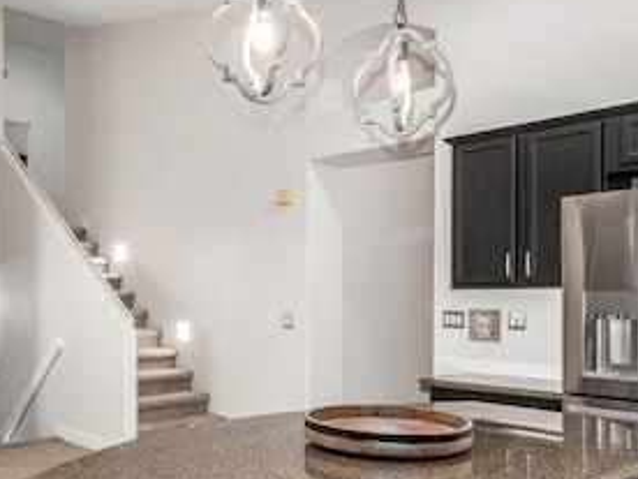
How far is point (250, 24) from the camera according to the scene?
236 cm

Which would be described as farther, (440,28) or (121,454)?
(440,28)

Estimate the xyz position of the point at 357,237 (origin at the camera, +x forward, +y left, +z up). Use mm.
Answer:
(6177, -279, 11)

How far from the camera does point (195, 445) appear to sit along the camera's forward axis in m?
2.00

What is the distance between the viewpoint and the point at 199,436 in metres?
2.13

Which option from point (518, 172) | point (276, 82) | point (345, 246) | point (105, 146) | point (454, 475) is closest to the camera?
point (454, 475)

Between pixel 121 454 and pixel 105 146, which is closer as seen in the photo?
pixel 121 454

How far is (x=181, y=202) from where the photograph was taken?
21.8 ft

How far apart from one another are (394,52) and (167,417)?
4001 mm

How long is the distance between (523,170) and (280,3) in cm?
240

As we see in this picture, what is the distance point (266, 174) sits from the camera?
20.0ft

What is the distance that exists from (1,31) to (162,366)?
3.33 metres

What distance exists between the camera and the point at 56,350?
5.85m

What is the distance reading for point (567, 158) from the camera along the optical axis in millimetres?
4226

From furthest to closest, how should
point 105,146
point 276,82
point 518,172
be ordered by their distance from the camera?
1. point 105,146
2. point 518,172
3. point 276,82

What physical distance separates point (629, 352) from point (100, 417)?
12.1 ft

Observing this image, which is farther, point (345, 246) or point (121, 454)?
point (345, 246)

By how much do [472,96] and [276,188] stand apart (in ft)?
5.59

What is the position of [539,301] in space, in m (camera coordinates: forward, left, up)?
(4.65, -1.26, -0.37)

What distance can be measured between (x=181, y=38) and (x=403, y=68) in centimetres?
428

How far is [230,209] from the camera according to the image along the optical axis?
20.7 feet

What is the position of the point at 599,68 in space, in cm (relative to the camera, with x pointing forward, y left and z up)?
(453, -153, 94)

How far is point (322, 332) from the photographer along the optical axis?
19.2 feet
